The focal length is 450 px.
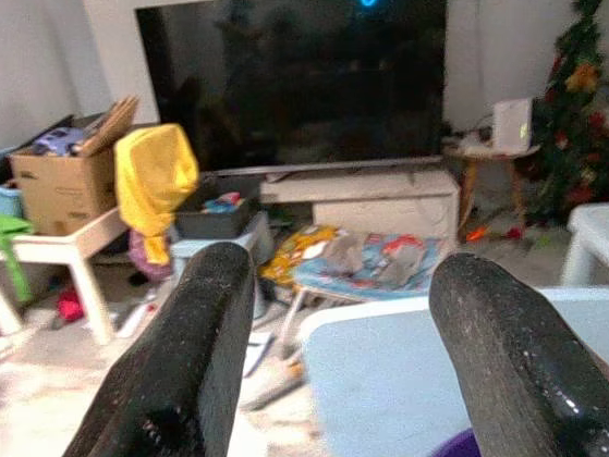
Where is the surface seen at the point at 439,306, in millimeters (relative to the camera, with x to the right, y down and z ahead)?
(30, 17, 97)

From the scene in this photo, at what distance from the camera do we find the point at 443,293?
0.303 feet

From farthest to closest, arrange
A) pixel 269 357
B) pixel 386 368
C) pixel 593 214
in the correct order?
pixel 269 357
pixel 593 214
pixel 386 368

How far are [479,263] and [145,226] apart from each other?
4.453 ft

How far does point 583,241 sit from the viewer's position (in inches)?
38.39

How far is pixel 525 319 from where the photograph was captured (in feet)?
0.224

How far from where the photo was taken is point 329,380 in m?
0.496

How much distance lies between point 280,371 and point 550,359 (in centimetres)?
125.1

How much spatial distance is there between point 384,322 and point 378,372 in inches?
2.45

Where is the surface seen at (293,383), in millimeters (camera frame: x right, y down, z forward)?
(-30, 422, 1204)

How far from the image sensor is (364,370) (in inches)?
19.34

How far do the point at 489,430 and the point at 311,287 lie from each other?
0.966 m

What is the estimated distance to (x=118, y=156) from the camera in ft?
4.229

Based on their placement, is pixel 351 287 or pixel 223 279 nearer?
pixel 223 279

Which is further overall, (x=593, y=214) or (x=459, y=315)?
(x=593, y=214)

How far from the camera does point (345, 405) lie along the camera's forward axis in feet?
1.655

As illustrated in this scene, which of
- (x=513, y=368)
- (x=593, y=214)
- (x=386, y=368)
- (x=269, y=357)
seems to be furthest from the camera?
(x=269, y=357)

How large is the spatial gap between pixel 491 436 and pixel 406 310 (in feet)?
1.346

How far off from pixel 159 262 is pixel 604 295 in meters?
1.220

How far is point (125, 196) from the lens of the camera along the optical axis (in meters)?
1.311

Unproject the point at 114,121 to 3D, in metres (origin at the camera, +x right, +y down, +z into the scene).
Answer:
(-0.587, -0.332, 1.379)

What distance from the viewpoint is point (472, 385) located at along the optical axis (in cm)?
8.1

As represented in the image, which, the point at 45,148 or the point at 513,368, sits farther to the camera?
the point at 45,148
